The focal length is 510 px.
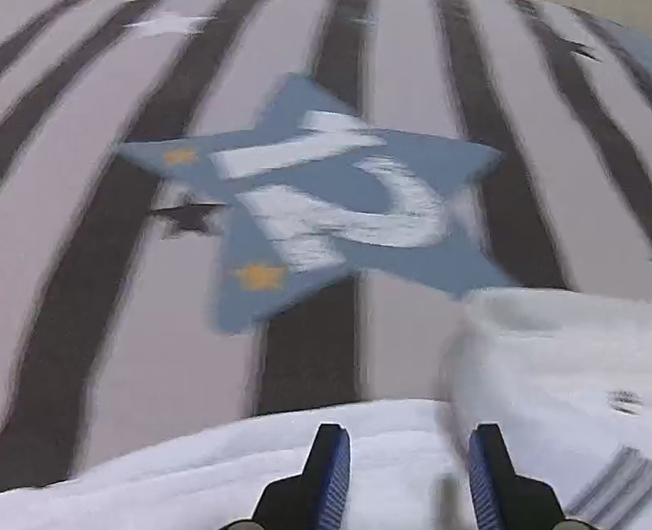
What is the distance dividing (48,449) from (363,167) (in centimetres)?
16.7

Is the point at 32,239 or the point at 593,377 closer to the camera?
the point at 593,377

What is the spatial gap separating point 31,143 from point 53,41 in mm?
137

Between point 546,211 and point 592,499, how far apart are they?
0.139 m

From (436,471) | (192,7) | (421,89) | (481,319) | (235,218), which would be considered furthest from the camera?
(192,7)

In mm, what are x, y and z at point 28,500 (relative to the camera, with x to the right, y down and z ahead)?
(-78, 56, 102)

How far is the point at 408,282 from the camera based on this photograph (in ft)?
0.581

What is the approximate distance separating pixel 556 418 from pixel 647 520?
0.039 m

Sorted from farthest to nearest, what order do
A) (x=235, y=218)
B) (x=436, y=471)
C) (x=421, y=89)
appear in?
(x=421, y=89)
(x=235, y=218)
(x=436, y=471)

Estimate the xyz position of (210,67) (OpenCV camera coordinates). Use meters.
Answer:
(-0.071, -0.115, 0.278)

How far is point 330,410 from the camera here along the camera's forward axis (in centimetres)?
13.5

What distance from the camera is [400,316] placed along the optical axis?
0.541ft

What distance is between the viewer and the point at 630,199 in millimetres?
228

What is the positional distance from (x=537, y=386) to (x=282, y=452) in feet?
0.250

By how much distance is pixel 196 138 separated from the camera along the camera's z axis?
230 millimetres

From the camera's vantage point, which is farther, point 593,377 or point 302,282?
point 302,282

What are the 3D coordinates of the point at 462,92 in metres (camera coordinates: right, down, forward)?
(0.077, -0.103, 0.279)

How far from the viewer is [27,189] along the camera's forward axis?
204mm

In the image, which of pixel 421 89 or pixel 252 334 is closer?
pixel 252 334

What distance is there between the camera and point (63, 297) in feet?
0.542

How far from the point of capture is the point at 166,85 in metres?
0.263

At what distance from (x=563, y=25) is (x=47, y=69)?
43.5 centimetres

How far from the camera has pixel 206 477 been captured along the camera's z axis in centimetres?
11.1
